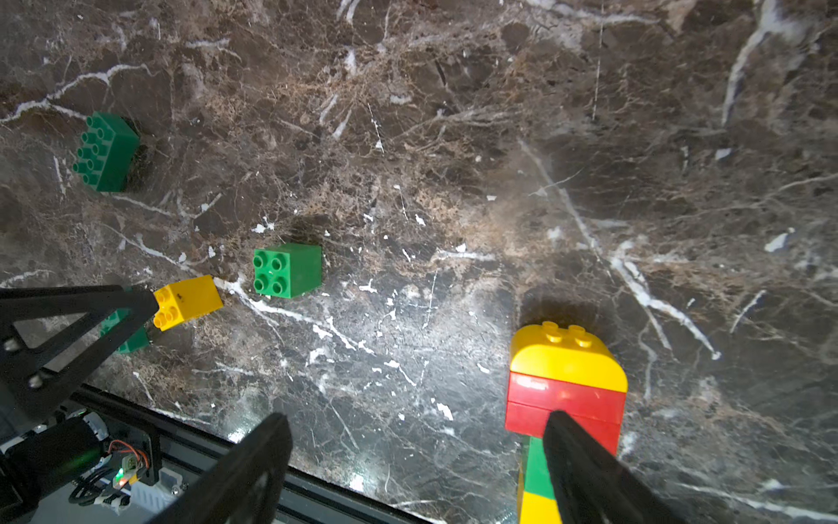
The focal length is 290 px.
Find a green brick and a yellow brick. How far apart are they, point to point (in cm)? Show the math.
Green brick: at (286, 266), depth ≈ 21.0 cm
Yellow brick: at (187, 299), depth ≈ 25.7 cm
Gap in the image plane ≈ 11.1 cm
Depth gap = 25.7 − 21.0 = 4.7 cm
Distance = √(gap in the image plane² + depth gap²) = √(11.1² + 4.7²) = 12.1 cm
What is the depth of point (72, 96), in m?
0.30
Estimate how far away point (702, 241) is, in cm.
17.1
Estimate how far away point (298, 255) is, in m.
0.22
